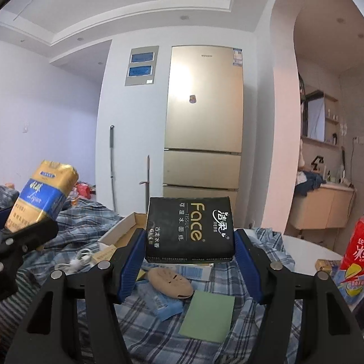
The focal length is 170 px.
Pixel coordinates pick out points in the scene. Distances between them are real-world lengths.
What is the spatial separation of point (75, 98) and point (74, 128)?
600 mm

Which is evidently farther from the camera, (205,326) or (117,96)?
(117,96)

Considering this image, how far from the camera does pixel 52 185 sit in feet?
0.402

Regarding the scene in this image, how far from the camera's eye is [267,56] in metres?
1.059

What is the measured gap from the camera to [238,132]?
107.1cm

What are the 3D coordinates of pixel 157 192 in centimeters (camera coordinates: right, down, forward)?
(-25.5, 10.7, 175.8)

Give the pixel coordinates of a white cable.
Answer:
(76, 258)

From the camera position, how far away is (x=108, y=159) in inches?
69.49

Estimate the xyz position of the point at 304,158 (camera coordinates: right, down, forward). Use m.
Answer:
(1.281, -0.256, 1.459)

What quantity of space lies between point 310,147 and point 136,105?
1.883m

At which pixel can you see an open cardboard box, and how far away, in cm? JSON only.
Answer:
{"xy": [128, 226], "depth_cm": 45.5}

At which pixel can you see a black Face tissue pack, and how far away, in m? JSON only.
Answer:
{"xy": [188, 229], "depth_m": 0.114}

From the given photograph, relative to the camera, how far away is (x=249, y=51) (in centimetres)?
137.3

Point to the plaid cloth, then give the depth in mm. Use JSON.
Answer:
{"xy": [160, 330], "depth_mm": 172}

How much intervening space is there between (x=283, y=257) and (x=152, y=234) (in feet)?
1.109

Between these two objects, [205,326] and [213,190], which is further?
[213,190]

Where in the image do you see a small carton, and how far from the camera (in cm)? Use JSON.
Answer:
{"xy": [105, 254], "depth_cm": 27.3}

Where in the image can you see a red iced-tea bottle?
(363, 246)

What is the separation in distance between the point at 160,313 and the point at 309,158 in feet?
6.301

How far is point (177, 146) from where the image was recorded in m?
1.139

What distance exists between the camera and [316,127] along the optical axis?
141.9 centimetres

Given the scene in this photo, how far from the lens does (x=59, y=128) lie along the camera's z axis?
236.1 cm

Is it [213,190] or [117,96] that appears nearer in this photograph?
[213,190]
